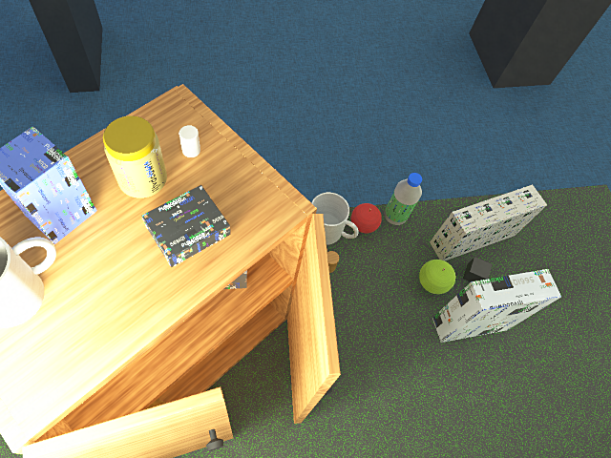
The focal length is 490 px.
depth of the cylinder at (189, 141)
Estimated at 0.67 m.
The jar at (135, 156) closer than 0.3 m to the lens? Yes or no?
No.
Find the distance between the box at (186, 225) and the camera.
0.62 m from the camera.
